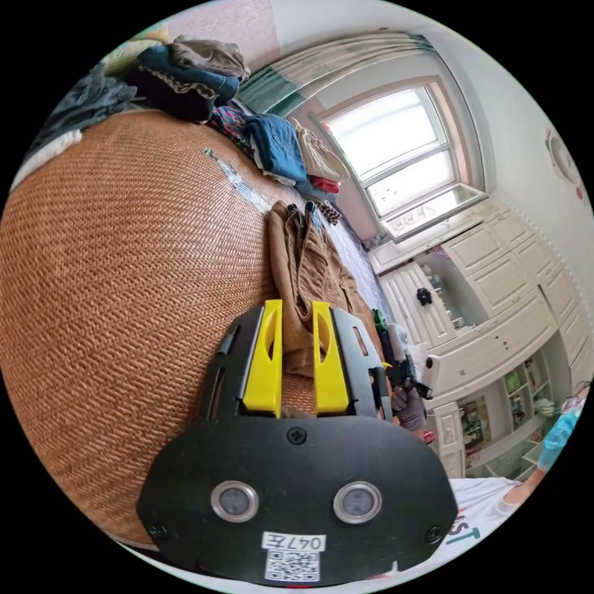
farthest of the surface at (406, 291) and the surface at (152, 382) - The surface at (406, 291).
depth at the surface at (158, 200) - 0.14 metres.
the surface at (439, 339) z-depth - 1.60 metres.
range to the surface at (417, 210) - 2.40 metres.
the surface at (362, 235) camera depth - 2.88 metres.
